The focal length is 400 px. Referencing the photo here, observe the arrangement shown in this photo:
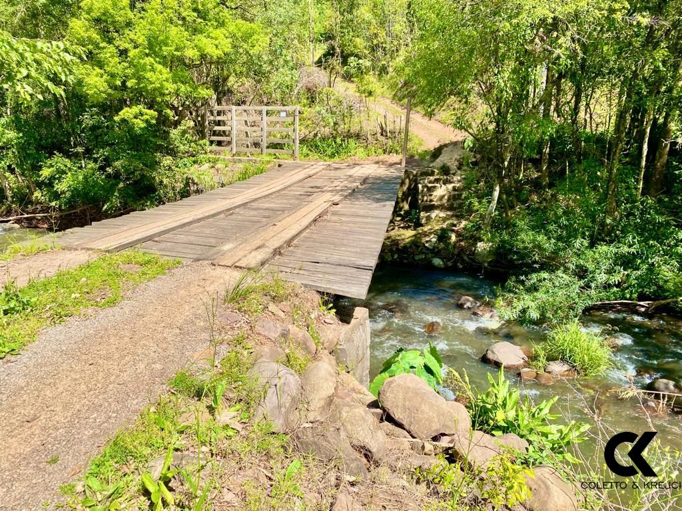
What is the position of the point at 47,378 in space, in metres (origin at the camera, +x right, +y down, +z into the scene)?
(-2.05, 0.86, 2.80)

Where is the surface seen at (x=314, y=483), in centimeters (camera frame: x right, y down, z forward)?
(-16, 139, 245)

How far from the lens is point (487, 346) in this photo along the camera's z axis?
6582mm

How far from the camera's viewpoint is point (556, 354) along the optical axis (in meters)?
6.18

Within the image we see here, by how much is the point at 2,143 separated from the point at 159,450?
13490 mm

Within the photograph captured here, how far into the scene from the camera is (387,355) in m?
6.27

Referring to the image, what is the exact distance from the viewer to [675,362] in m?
6.04

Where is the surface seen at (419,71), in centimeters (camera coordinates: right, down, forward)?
(179, -422, 918)

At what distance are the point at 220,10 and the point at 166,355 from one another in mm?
11911

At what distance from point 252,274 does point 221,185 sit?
331 inches

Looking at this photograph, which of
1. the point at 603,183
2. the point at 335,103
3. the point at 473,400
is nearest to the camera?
the point at 473,400

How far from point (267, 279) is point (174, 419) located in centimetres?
222

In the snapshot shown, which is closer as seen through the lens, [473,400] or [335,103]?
[473,400]

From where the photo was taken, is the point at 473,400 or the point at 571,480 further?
the point at 473,400

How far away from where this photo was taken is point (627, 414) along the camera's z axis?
493 centimetres

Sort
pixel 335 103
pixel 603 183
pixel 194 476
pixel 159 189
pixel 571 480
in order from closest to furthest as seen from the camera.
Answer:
pixel 194 476 → pixel 571 480 → pixel 603 183 → pixel 159 189 → pixel 335 103

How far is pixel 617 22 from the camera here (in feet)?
23.3

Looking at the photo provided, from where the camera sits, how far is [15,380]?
2756 mm

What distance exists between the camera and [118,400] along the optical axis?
264cm

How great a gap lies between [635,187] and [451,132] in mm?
10527

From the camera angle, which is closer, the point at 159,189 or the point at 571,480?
the point at 571,480

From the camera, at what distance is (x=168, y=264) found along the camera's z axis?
488 centimetres

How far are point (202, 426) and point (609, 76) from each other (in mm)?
9896
